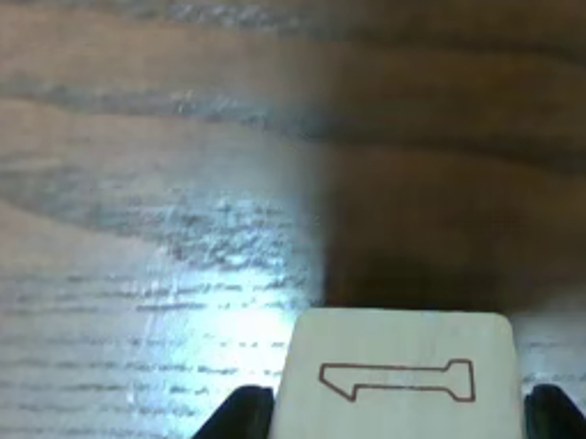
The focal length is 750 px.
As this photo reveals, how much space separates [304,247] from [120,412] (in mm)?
43

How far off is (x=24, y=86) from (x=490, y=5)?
7.1 centimetres

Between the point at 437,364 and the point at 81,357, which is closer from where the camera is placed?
the point at 437,364

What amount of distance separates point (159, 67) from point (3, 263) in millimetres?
42

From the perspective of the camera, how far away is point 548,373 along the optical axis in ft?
0.368

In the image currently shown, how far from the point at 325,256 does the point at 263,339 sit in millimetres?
17

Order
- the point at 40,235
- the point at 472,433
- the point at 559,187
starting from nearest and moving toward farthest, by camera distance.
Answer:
the point at 472,433, the point at 559,187, the point at 40,235

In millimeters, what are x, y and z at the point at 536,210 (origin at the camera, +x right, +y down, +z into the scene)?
(36, -1, 106)

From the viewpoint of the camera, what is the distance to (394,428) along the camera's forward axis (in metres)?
0.084

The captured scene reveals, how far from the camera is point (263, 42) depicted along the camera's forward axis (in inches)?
4.29

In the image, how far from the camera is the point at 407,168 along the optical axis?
0.357ft

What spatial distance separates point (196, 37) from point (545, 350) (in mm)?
70

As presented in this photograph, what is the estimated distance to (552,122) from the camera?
102mm

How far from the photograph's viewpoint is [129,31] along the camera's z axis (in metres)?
0.113

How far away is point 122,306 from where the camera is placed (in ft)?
0.410

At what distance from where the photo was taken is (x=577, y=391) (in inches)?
4.41

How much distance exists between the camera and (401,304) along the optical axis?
0.376 feet

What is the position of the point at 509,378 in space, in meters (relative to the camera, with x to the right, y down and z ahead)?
(0.026, 0.019, 0.089)

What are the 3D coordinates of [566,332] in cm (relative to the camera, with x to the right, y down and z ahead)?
(4.1, 1.7, 11.0)

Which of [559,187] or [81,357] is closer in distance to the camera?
[559,187]

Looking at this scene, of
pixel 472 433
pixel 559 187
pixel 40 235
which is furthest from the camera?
pixel 40 235
